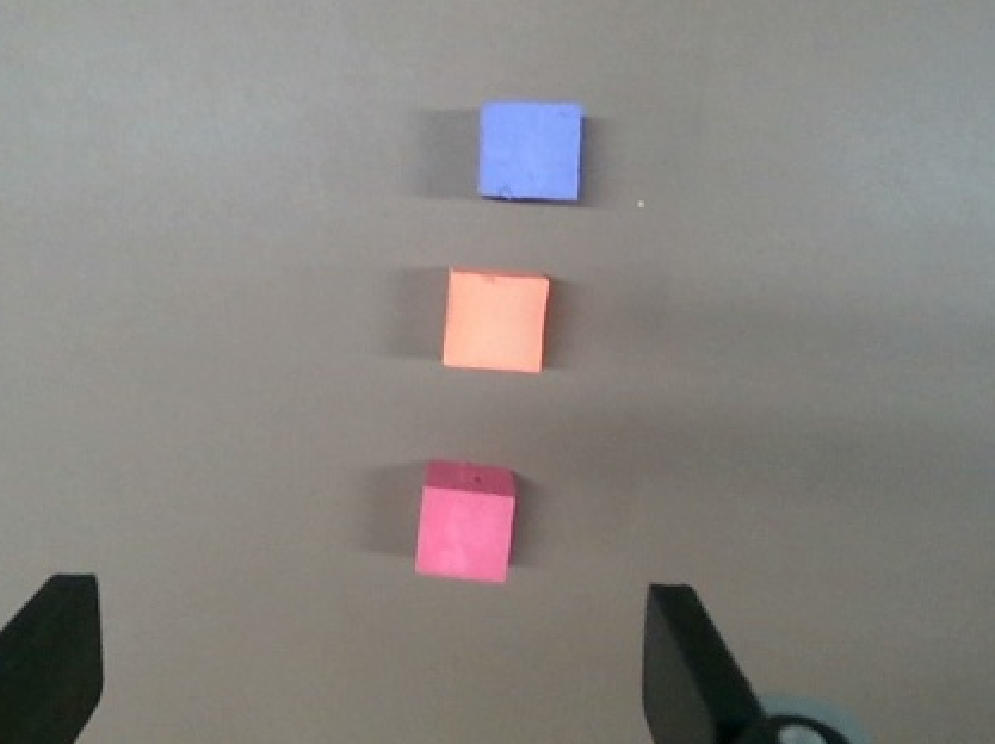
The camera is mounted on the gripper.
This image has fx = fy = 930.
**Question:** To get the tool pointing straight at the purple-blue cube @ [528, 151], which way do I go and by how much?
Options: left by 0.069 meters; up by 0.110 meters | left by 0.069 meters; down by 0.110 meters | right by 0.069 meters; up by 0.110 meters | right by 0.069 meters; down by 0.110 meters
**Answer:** right by 0.069 meters; up by 0.110 meters

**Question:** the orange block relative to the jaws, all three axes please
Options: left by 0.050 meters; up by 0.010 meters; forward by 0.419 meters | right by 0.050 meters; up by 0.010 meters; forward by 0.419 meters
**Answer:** right by 0.050 meters; up by 0.010 meters; forward by 0.419 meters

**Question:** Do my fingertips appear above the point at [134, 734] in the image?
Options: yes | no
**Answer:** yes

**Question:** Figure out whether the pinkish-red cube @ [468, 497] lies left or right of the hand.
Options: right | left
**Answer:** right

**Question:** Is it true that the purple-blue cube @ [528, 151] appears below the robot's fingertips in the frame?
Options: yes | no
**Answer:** no

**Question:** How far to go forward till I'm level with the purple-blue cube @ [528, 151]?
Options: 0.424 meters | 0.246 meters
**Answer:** 0.424 meters

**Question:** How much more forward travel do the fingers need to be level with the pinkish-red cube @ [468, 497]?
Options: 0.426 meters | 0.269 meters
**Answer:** 0.426 meters

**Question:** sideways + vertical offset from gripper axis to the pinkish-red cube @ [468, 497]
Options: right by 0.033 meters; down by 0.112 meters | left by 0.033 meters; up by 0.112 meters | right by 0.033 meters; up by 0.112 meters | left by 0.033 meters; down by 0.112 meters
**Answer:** right by 0.033 meters; down by 0.112 meters

